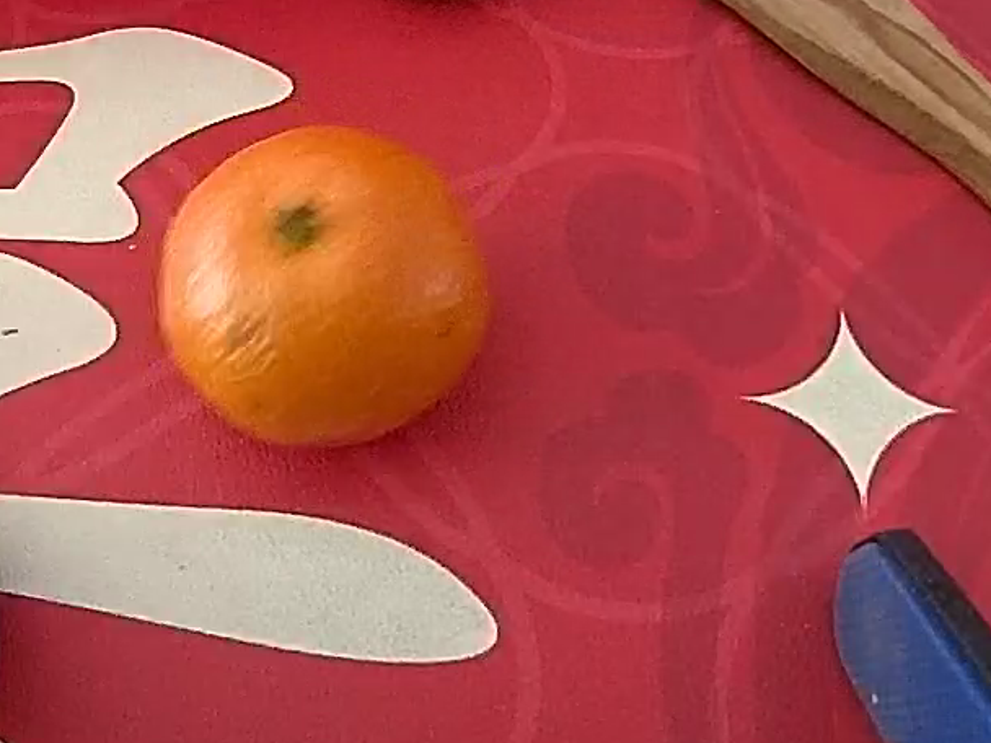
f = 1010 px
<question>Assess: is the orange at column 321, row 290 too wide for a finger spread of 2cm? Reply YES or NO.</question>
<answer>YES</answer>
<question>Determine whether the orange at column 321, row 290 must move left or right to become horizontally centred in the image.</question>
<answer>right</answer>
